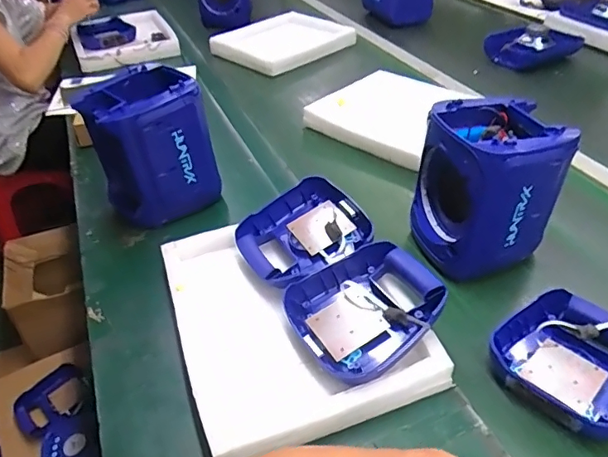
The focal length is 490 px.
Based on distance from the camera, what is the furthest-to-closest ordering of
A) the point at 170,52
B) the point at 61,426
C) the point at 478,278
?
the point at 170,52, the point at 61,426, the point at 478,278

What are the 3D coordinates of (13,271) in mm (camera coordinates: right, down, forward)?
(-877, 130, 1489)

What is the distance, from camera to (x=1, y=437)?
1294mm

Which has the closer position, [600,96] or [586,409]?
[586,409]

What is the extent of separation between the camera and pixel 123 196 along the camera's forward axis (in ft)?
2.76

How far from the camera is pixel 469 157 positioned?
0.62 meters

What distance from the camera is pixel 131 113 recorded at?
738 mm

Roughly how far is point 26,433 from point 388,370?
107.1 centimetres

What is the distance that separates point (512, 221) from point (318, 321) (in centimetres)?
29.3

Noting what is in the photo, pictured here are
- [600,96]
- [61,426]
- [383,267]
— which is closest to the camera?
[383,267]

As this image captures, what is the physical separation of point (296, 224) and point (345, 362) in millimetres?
249

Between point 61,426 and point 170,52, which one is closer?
point 61,426

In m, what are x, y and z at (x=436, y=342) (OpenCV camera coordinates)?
(0.155, 0.133, 0.579)

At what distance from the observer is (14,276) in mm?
1494

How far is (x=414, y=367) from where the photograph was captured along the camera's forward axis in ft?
1.85

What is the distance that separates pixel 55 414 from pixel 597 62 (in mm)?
1734

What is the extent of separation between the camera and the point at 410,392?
1.835 ft

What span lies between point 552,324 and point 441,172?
0.859ft

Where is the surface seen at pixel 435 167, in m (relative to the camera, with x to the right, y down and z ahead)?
(0.200, -0.094, 0.755)

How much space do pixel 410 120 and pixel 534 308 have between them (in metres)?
0.74

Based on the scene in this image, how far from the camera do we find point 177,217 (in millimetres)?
872

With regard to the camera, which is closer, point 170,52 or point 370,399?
point 370,399

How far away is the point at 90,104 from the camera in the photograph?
77.9cm
